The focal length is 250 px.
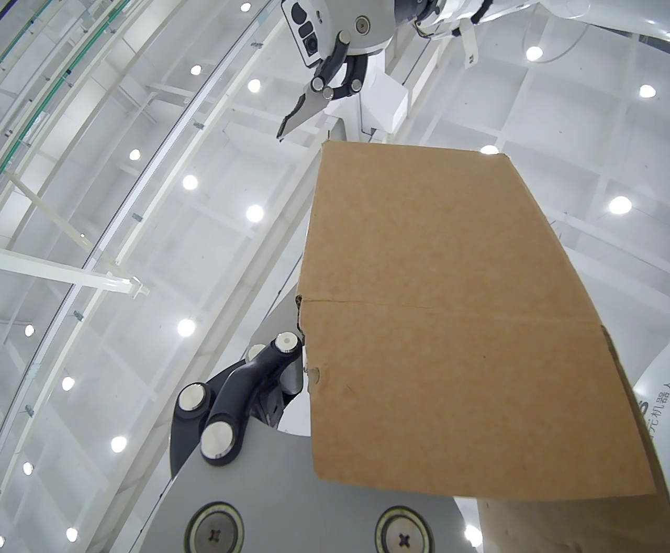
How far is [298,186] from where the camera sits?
3.292 m

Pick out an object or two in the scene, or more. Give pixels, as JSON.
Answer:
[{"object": "carton", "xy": [444, 335]}]

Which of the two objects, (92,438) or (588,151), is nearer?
(588,151)

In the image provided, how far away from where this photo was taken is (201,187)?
3.697 m

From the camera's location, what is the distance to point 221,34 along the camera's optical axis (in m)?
3.553

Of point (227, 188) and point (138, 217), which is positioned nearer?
point (138, 217)

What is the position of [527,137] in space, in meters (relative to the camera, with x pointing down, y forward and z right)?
(-1.565, 2.763, 2.388)

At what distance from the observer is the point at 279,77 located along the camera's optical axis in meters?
3.585

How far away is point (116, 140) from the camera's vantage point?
3.484m

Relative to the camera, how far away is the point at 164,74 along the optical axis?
3532mm

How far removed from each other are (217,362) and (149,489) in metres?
2.109

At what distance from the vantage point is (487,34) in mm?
3041

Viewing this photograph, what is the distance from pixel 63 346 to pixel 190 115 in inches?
131.93

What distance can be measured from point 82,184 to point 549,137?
6114 mm

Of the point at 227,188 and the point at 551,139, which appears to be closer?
the point at 551,139

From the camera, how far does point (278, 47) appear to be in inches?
140.91

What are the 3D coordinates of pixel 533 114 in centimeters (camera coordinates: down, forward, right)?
(-186.1, 277.2, 249.1)

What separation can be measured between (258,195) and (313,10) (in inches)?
142.97
